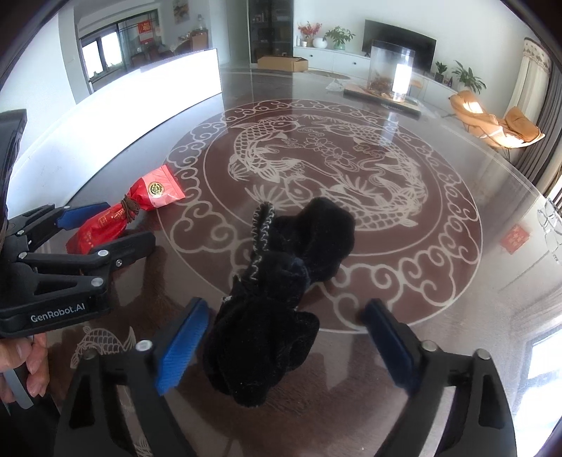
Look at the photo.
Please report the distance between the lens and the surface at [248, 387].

Around 6.2 centimetres

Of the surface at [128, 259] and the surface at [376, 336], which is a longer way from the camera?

The surface at [128, 259]

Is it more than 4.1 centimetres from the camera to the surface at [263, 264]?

Yes

